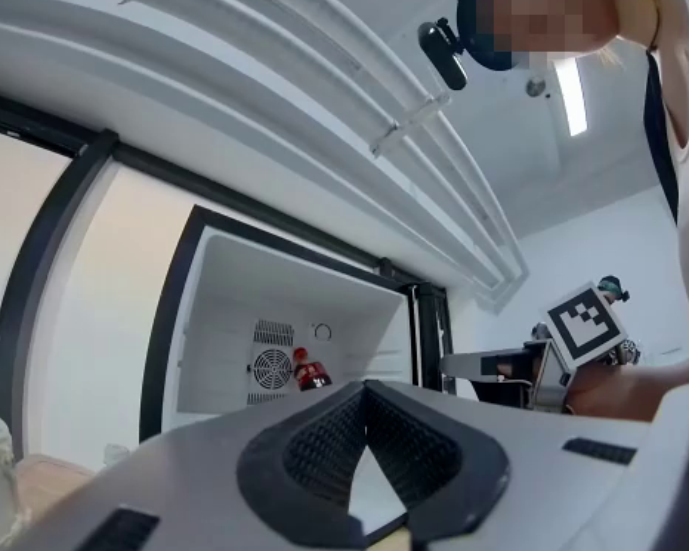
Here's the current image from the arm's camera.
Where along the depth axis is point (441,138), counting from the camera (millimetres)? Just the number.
872
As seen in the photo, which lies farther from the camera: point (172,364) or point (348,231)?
point (348,231)
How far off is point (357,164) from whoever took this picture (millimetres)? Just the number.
1105
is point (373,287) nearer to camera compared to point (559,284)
yes
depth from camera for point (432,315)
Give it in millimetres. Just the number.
418
